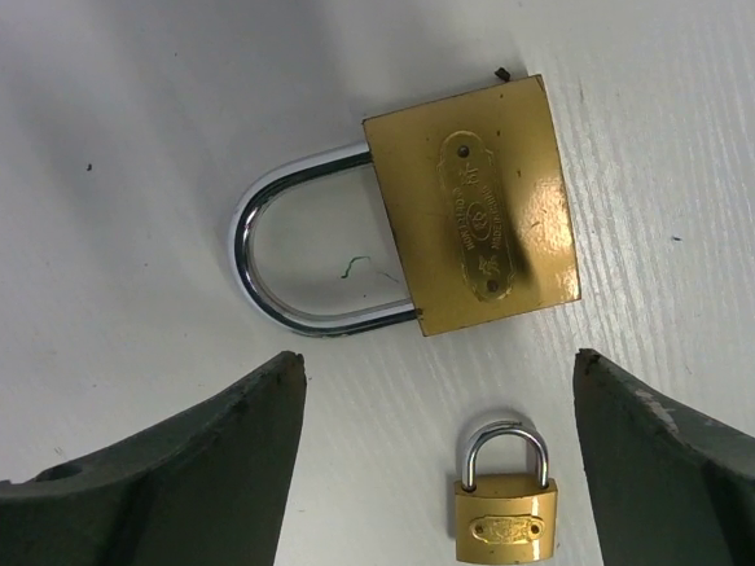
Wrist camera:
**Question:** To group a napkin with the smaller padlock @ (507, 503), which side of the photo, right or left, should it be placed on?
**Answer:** Right

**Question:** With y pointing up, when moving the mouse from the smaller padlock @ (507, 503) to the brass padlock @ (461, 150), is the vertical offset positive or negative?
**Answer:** Positive

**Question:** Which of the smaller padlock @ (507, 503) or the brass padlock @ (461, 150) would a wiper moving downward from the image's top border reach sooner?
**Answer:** The brass padlock

